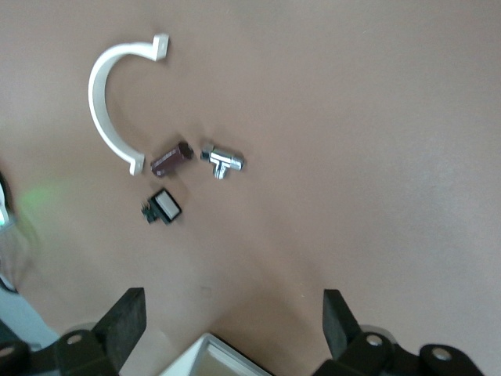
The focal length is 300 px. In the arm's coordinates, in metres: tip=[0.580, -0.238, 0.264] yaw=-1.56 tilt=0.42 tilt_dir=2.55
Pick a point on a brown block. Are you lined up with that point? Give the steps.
Brown block: pixel (172, 159)
Where the gripper would land: (293, 155)
Error right in the picture ≈ -0.166 m
Error up in the picture ≈ -0.008 m
Picture right, in the arm's axes = (cos(yaw), sin(yaw)) = (cos(-1.56), sin(-1.56)) = (0.011, -1.000)
Picture up, in the arm's axes = (-sin(yaw), cos(yaw)) = (1.000, 0.011)
Move = error right * picture right + error up * picture up = -0.166 * (0.011, -1.000) + (-0.008) * (1.000, 0.011) = (-0.010, 0.166) m
Goal = tip + move = (0.580, -0.238) + (-0.010, 0.166) = (0.570, -0.072) m
Length of the move = sqrt((-0.010)^2 + 0.166^2) = 0.166 m
Lined up (within 0.02 m)? 0.166 >= 0.02, so no
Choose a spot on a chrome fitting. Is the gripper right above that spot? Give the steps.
Chrome fitting: pixel (221, 159)
Where the gripper would land: (293, 155)
Error right in the picture ≈ -0.095 m
Error up in the picture ≈ -0.006 m
Picture right, in the arm's axes = (cos(yaw), sin(yaw)) = (cos(-1.56), sin(-1.56)) = (0.011, -1.000)
Picture up, in the arm's axes = (-sin(yaw), cos(yaw)) = (1.000, 0.011)
Move = error right * picture right + error up * picture up = -0.095 * (0.011, -1.000) + (-0.006) * (1.000, 0.011) = (-0.007, 0.095) m
Goal = tip + move = (0.580, -0.238) + (-0.007, 0.095) = (0.573, -0.143) m
Length of the move = sqrt((-0.007)^2 + 0.095^2) = 0.095 m
Lined up (within 0.02 m)? 0.095 >= 0.02, so no
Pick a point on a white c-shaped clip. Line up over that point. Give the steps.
White c-shaped clip: pixel (98, 94)
Where the gripper would land: (293, 155)
Error right in the picture ≈ -0.275 m
Error up in the picture ≈ 0.077 m
Picture right, in the arm's axes = (cos(yaw), sin(yaw)) = (cos(-1.56), sin(-1.56)) = (0.011, -1.000)
Picture up, in the arm's axes = (-sin(yaw), cos(yaw)) = (1.000, 0.011)
Move = error right * picture right + error up * picture up = -0.275 * (0.011, -1.000) + 0.077 * (1.000, 0.011) = (0.074, 0.276) m
Goal = tip + move = (0.580, -0.238) + (0.074, 0.276) = (0.654, 0.038) m
Length of the move = sqrt(0.074^2 + 0.276^2) = 0.286 m
Lined up already (within 0.02 m)? 0.286 >= 0.02, so no
